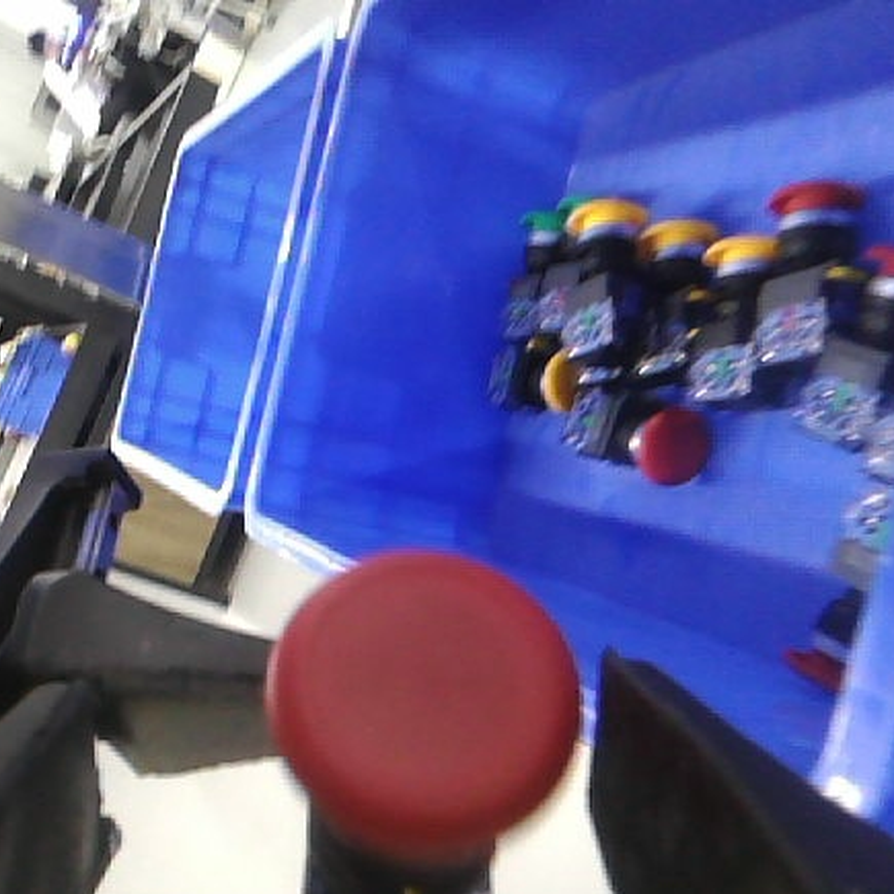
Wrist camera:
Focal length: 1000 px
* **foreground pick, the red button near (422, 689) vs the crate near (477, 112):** red button
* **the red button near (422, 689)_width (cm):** 3
